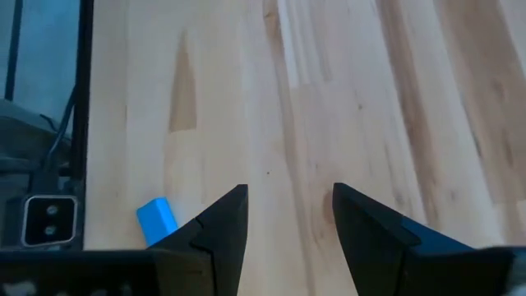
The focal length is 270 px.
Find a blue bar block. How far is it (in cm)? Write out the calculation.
Position in the image: (156, 217)
Edges: (141, 226), (172, 214)
Apparent size = √((172 - 141)² + (226 - 214)²) = 33 px
True size ≈ 2.9 cm
Distance from the camera = focal length · true size / apparent size = 270 · 2.9 / 33 = 23.7 cm
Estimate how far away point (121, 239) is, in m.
0.257
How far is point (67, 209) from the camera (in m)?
0.254
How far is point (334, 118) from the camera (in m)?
0.229
